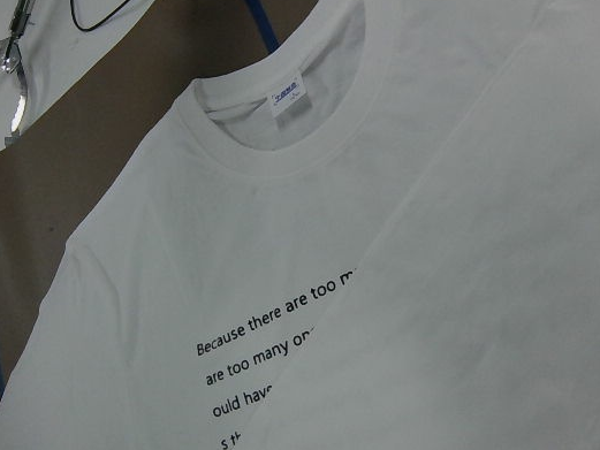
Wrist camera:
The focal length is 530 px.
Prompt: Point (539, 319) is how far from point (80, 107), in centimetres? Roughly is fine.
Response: 43 cm.

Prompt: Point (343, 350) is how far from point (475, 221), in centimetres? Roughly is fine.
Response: 11 cm.

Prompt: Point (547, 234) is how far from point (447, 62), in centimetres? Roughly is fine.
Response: 12 cm.

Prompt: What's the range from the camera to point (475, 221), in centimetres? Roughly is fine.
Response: 30 cm.

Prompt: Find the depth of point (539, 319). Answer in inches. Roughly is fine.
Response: 11 in.

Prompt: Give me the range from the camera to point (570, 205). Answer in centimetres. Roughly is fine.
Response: 28 cm.

